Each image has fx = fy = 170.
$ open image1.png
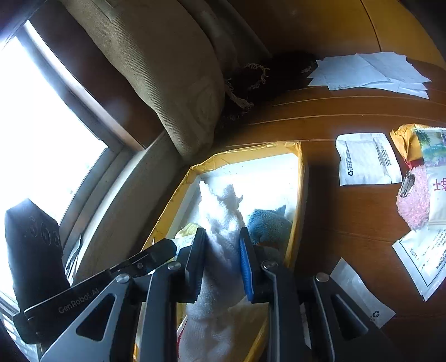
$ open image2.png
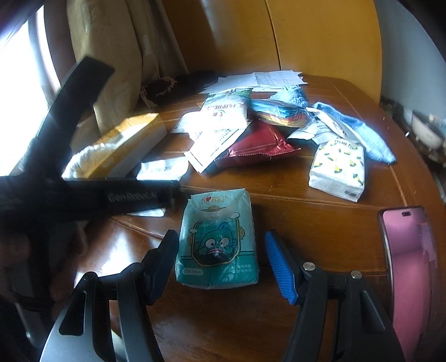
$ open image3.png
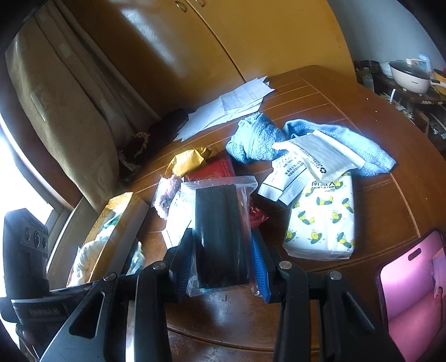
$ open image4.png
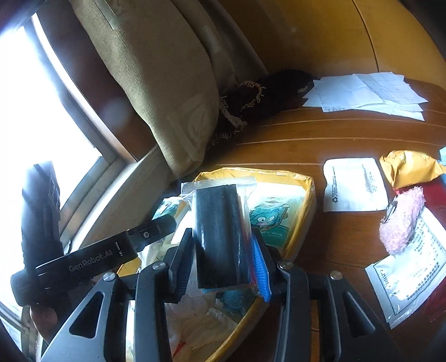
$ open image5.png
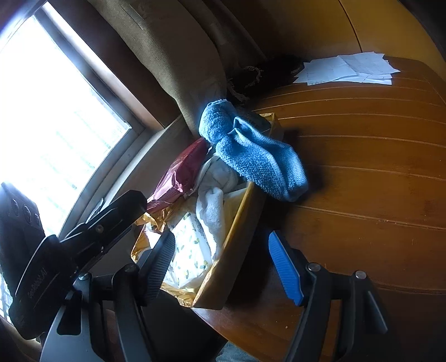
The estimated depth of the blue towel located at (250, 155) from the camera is 7.8 inches.
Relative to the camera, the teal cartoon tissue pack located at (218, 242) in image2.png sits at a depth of 4.4 inches.
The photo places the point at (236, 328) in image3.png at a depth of 4.1 inches.
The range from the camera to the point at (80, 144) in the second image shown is 14.1 inches.
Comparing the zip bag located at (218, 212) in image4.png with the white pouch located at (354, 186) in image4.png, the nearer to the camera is the zip bag.
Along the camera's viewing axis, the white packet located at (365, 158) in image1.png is 5.5 inches out.
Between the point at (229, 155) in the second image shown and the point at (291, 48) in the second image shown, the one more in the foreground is the point at (229, 155) in the second image shown.
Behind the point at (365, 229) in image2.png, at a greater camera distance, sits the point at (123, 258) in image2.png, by 1.3 inches.
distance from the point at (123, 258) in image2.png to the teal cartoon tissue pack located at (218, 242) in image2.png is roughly 4.1 inches
